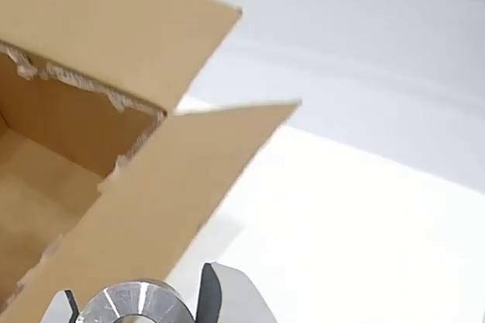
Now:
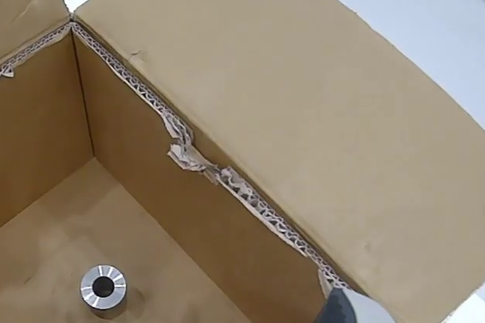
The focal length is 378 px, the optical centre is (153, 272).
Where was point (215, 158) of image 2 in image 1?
[41, 64]
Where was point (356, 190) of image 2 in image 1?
[119, 47]
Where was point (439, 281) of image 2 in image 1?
[175, 72]
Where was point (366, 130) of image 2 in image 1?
[119, 16]
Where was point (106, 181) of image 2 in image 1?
[20, 141]
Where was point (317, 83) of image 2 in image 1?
[88, 5]
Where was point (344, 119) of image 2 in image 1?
[106, 16]
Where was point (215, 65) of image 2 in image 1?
[31, 17]
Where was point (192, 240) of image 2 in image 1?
[76, 148]
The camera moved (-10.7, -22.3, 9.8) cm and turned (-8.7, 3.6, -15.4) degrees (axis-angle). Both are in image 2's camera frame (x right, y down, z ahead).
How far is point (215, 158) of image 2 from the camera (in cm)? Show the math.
Same point in image 1: (41, 64)
Lens distortion: too large to triangulate
Depth by eye ≈ 23.6 cm
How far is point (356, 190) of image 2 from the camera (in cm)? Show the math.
Same point in image 1: (119, 47)
Lens distortion: too large to triangulate
Depth by eye ≈ 21.7 cm
